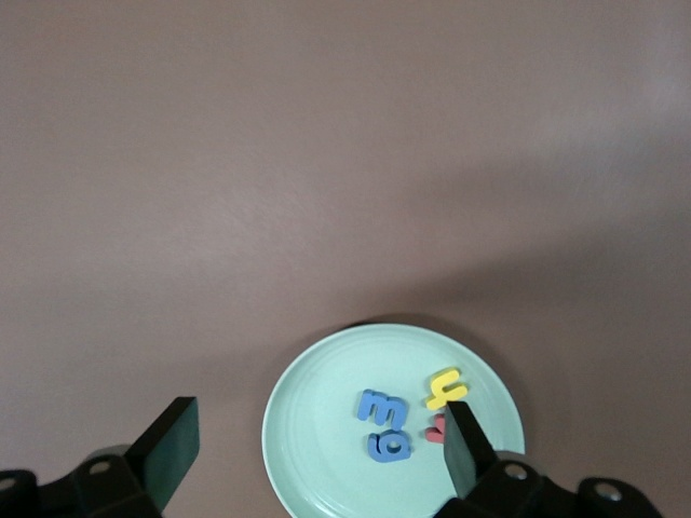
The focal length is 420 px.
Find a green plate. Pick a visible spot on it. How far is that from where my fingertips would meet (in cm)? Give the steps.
Where the fingertips would meet: pixel (322, 421), depth ~ 16.4 cm
Green plate: pixel (322, 472), depth ~ 34.9 cm
Forward = object depth - fingertip depth = 34.9 - 16.4 = 18.5 cm
Right of the fingertips ~ -1.2 cm
Down from the fingertips ~ 11.3 cm
Total distance = sqrt(forward**2 + right**2 + down**2) = sqrt(18.5**2 + (-1.2)**2 + 11.3**2) = 21.7 cm
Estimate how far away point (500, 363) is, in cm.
32.7
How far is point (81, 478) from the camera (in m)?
0.099
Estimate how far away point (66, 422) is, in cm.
37.4
